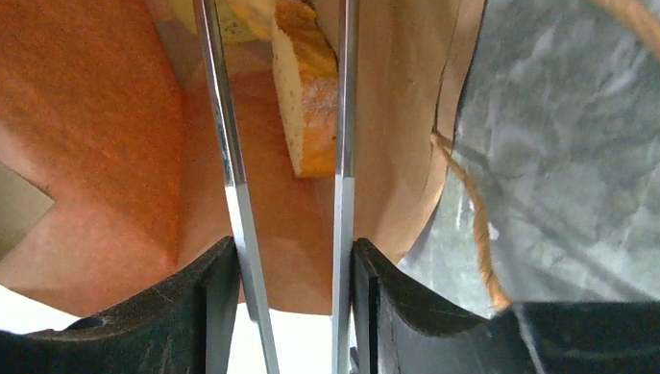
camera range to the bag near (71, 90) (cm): 21
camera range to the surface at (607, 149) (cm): 9
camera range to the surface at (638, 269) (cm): 9
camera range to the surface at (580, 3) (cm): 8
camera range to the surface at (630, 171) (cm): 8
